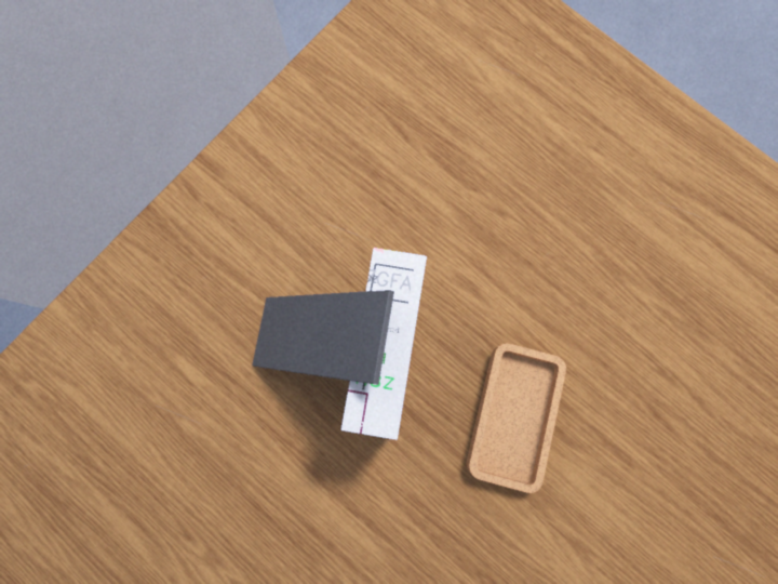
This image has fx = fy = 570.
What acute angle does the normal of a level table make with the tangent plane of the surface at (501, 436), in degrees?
90
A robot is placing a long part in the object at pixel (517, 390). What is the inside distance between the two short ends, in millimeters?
88
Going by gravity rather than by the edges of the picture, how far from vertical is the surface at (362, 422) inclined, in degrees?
90
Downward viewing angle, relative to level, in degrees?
80
